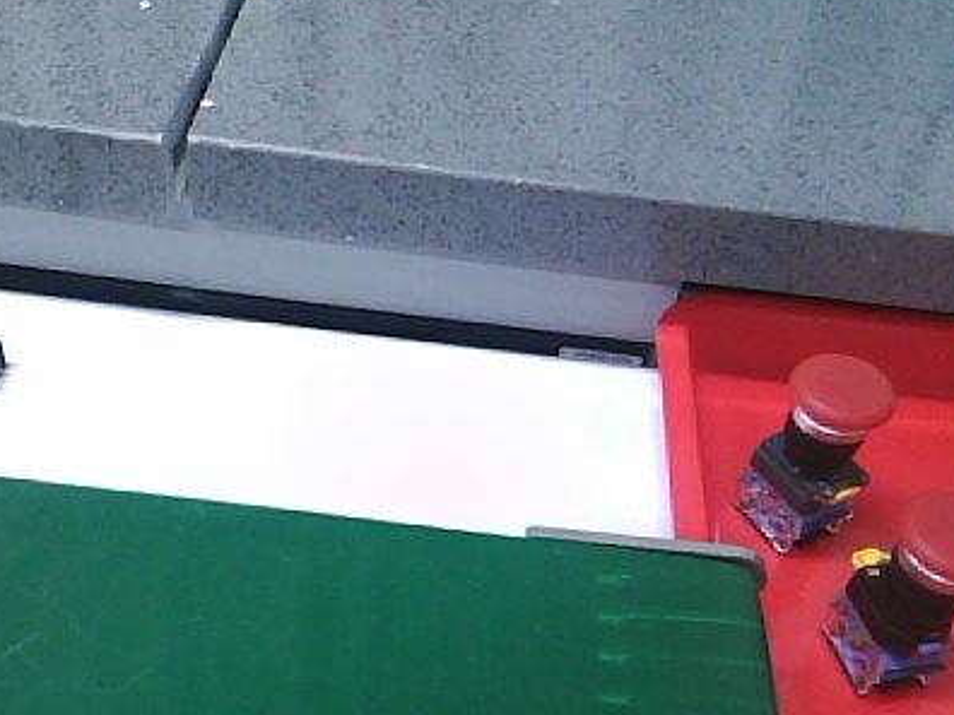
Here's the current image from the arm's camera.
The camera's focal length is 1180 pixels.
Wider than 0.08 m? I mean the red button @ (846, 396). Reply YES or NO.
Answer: NO
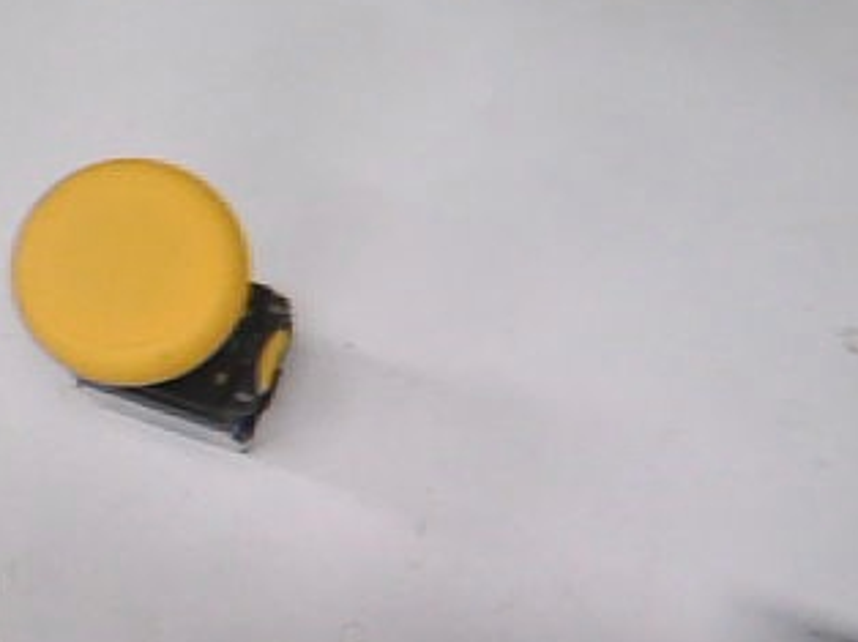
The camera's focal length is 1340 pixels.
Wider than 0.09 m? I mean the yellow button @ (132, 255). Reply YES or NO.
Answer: NO
